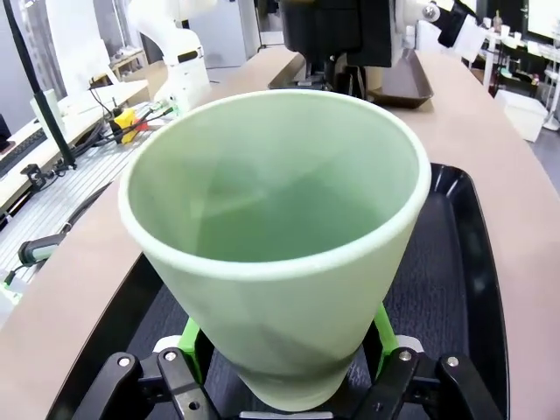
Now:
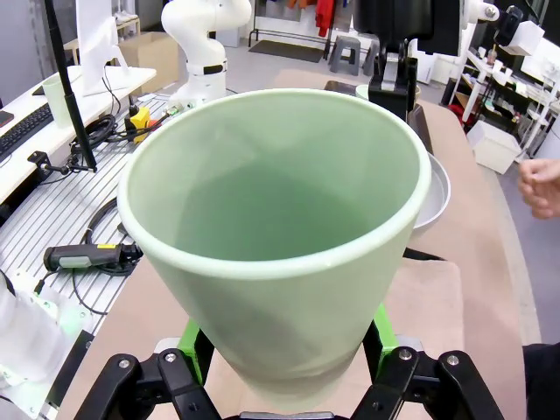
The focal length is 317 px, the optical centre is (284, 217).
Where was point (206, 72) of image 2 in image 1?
[181, 60]
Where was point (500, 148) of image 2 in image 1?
[527, 113]
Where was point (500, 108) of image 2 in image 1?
[517, 74]
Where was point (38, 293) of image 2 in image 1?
[7, 284]
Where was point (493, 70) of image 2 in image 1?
[501, 36]
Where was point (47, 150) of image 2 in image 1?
[39, 162]
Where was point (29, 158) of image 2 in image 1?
[21, 172]
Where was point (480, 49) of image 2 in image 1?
[485, 20]
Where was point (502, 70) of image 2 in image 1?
[511, 35]
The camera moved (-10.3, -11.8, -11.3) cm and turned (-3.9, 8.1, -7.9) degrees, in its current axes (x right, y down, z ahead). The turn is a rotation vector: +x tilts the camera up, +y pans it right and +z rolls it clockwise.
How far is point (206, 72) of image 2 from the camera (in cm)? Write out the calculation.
Match in image 1: (181, 60)
Lens distortion: too large to triangulate
Depth by eye ~ 80.7 cm
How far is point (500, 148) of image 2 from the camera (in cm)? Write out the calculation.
Match in image 1: (527, 113)
Lens distortion: too large to triangulate
Depth by eye ~ 223.7 cm
